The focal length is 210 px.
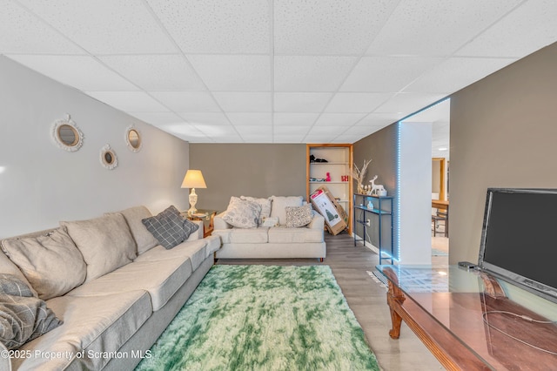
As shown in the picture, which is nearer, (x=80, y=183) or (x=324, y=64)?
(x=324, y=64)

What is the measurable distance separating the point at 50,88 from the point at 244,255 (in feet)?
9.65

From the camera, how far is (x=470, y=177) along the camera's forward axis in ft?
6.74

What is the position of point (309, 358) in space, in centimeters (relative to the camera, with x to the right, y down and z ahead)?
(22, 124, 151)

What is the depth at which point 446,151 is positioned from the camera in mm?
6137

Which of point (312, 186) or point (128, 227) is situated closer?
point (128, 227)

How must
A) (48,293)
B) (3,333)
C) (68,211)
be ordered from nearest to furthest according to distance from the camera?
(3,333) < (48,293) < (68,211)

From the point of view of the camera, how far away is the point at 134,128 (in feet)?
10.2

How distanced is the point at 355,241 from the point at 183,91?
151 inches

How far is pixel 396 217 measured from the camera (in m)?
3.37

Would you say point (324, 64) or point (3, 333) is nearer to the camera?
point (3, 333)

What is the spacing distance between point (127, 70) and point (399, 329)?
316 centimetres

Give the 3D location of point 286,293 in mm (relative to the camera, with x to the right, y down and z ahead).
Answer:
(93, 1218, 2354)

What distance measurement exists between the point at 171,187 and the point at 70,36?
3.14 metres

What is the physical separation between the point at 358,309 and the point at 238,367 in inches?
49.8

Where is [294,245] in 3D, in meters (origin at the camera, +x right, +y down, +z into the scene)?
(0.26, 0.96, 3.36)

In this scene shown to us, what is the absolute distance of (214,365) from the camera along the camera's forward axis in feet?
4.77

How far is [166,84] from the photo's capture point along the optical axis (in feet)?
6.70

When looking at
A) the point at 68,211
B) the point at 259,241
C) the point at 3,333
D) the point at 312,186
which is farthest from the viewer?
the point at 312,186

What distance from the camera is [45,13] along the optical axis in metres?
1.19

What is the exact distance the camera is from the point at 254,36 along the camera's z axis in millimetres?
1369

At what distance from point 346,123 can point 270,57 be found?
7.02 feet

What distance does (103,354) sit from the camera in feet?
3.86
